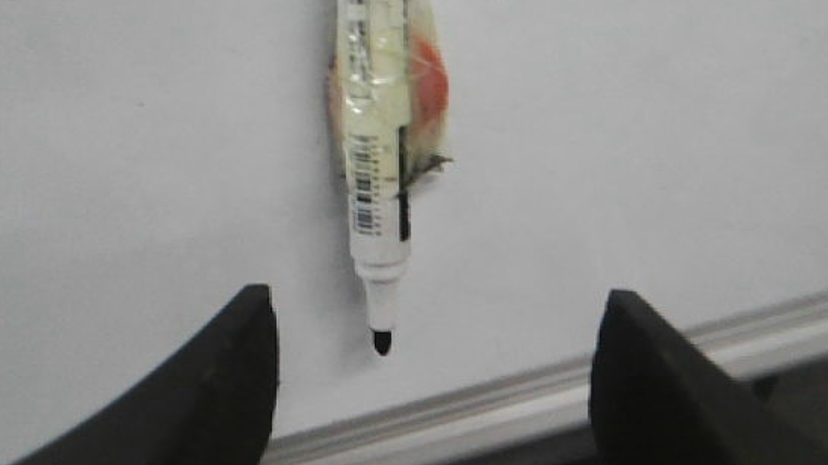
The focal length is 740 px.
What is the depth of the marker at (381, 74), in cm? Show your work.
True size ≈ 1.7 cm
Endpoints: (336, 76), (408, 73)
Size in pixels = √((408 − 336)² + (76 − 73)²) = 72 px
Depth = focal length × true size / size in pixels = 740 × 1.7 / 72 = 17.5 cm
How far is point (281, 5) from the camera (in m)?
0.185
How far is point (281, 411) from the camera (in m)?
0.208
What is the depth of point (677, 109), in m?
0.210
